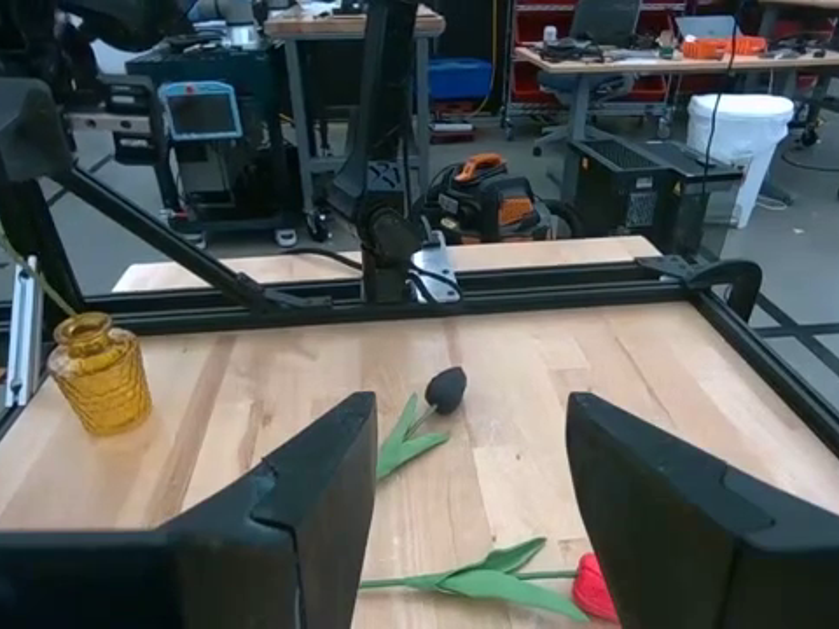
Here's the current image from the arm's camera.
Input: Which way should someone move the yellow vase at [97, 369] so it appears centred left-to-right in the photo, with the camera unchanged?
Output: right
Input: From the camera's view, to reach the yellow vase at [97, 369], which way must the red flower at [589, 587] travel horizontally?
Output: left
Input: In screen terms, is the red flower at [589, 587] up or down from the yellow vase at [97, 369]?
Output: down
